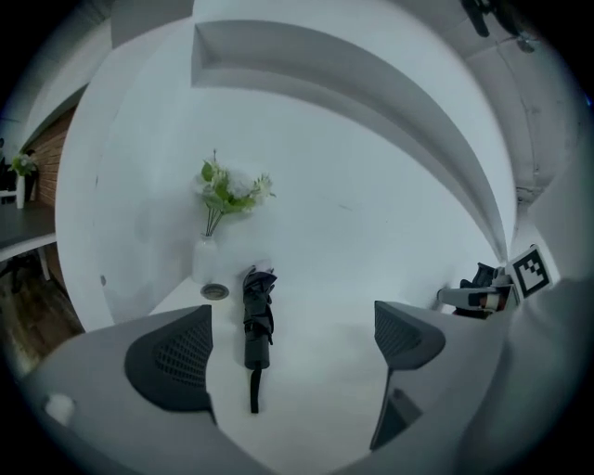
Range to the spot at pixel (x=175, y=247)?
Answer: 34.1 centimeters
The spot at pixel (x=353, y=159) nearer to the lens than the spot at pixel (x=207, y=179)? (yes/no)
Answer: No
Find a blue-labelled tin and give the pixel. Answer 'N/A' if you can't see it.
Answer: N/A
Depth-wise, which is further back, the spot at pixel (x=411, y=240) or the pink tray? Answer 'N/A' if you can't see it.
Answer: N/A
